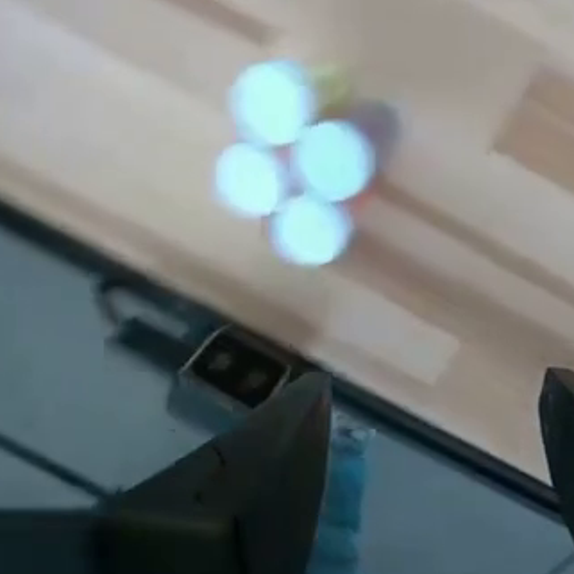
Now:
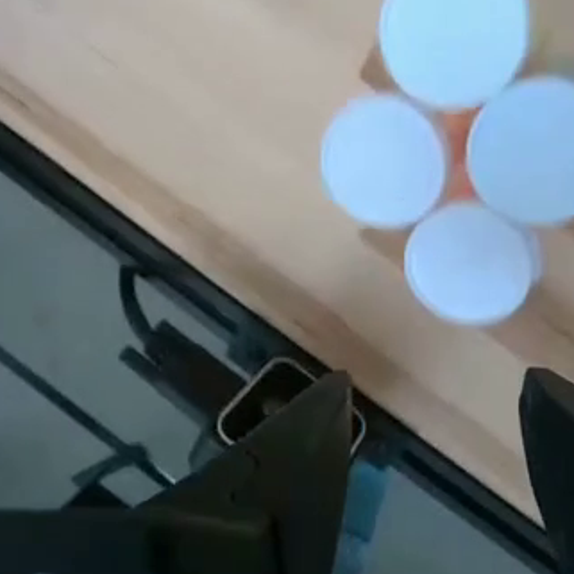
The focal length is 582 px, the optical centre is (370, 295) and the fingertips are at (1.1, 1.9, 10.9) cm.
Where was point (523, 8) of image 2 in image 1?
[302, 89]
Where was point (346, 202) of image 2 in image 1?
[235, 205]
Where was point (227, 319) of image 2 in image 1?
[181, 307]
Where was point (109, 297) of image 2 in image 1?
[84, 315]
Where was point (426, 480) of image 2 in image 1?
[364, 414]
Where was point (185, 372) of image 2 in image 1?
[153, 347]
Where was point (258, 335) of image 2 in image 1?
[207, 315]
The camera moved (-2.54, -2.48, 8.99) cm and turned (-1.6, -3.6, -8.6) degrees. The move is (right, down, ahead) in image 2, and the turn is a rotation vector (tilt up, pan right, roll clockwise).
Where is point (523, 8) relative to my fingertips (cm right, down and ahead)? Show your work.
Match in image 1: (302, 89)
Lens distortion: small
Without the rotation = (302, 89) rotated by (1.6, 3.6, 8.6) degrees = (371, 66)
Shift in x = 371 - 523 = -152 px
Pixels from centre = 371 - 370 = 1 px
Depth = (focal length * move right - pixels from centre * move ahead) / shift = (582 * (-2.54) - 1 * 8.99) / (-152) = (-1478.28 - 8.99) / (-152) = -1487.27 / (-152) = 9.8 cm
Right of the camera = (x - centre x) * depth / focal length = (523 - 370) * 9.8 / 582 = 2.6 cm
Down from the camera = (y - centre y) * depth / focal length = (8 - 295) * 9.8 / 582 = -4.8 cm
From the fingertips = (right, down, depth) - fingertips = (2.6, -4.8, 9.8) - (1.1, 1.9, 10.9) = (1.5, -6.7, -1.1) cm
Would the fingertips close on that exact spot? no
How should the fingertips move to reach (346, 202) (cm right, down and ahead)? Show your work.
Match in image 1: (235, 205)
Lens distortion: small
Without the rotation = (235, 205) rotated by (1.6, 3.6, 8.6) degrees = (288, 173)
Shift in x = 288 - 346 = -58 px
Pixels from centre = 288 - 370 = -82 px
Depth = (focal length * move right - pixels from centre * move ahead) / shift = (582 * (-2.54) - (-82) * 8.99) / (-58) = (-1478.28 - (-737.18)) / (-58) = -741.1 / (-58) = 12.8 cm
Right of the camera = (x - centre x) * depth / focal length = (346 - 370) * 12.8 / 582 = -0.5 cm
Down from the camera = (y - centre y) * depth / focal length = (202 - 295) * 12.8 / 582 = -2.0 cm
From the fingertips = (right, down, depth) - fingertips = (-0.5, -2.0, 12.8) - (1.1, 1.9, 10.9) = (-1.6, -3.9, 1.9) cm
Would the fingertips close on that exact spot? no
